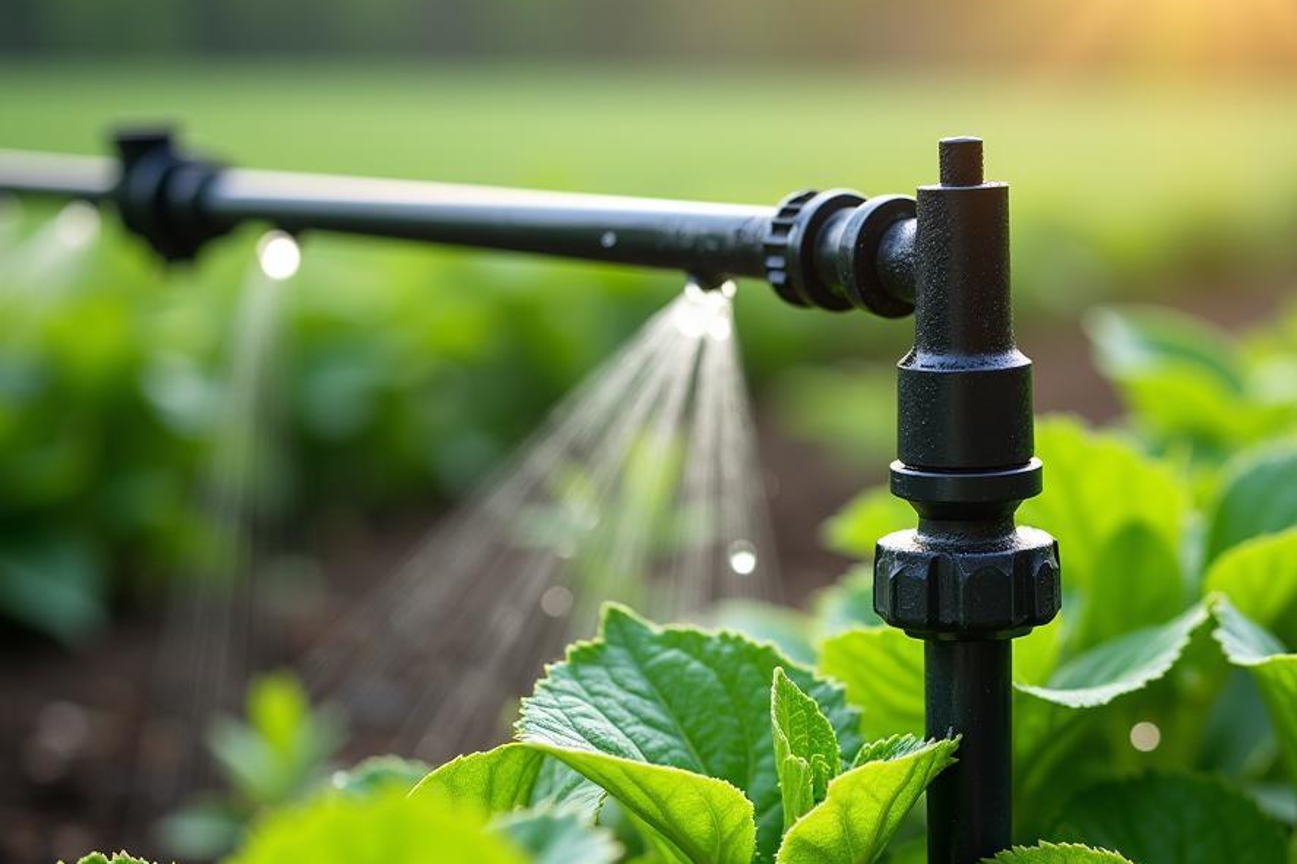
Operator: Point (158, 187) is it farther from camera than the black pipe elbow joint located at (962, 427)?
Robot: Yes.
Operator: Point (926, 475) — depth (inches)? Use a full sentence.
Robot: Judging by eye, point (926, 475) is 25.5 in from the camera.
Operator: How far is point (926, 475) located from point (158, 187) (inches)? Use a full sentence.
Robot: As the crow flies, point (926, 475) to point (158, 187) is 19.3 in.
Operator: Guess how far point (984, 585) is from the lens. Measure in inches. Use a full sentence.
Robot: The camera is separated from point (984, 585) by 25.3 in.
Operator: At what distance from the camera does point (606, 781) appear (inches)? Use a full sentence.
Robot: The z-distance from the camera to point (606, 781) is 25.2 in.
Operator: I need the actual distance from point (984, 585) to the black pipe elbow joint located at (962, 427), not the on-screen one. Measure in inches. Use a full sentence.
Robot: The Euclidean distance from point (984, 585) to the black pipe elbow joint located at (962, 427) measures 1.4 in.
